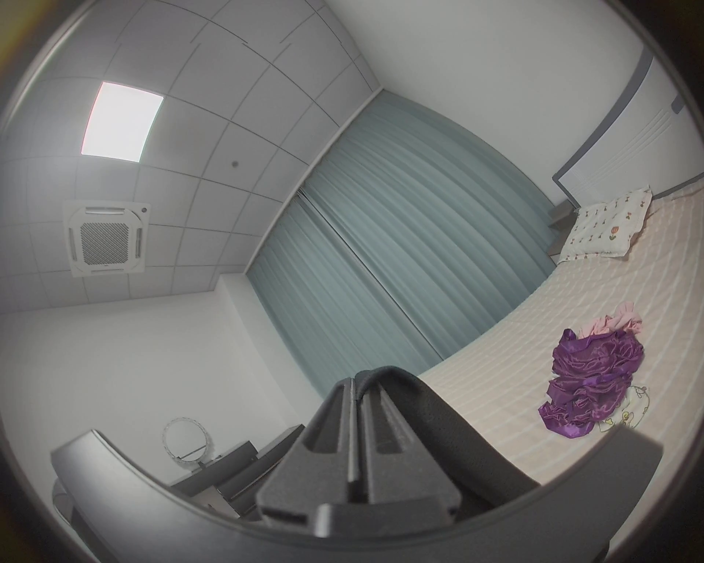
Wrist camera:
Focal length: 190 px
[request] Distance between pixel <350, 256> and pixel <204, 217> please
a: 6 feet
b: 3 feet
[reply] a
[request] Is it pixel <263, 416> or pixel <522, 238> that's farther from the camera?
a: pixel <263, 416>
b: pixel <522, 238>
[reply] a
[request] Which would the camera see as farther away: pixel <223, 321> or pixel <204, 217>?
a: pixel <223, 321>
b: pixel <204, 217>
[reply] a
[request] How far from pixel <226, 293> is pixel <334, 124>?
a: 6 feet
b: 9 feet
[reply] b
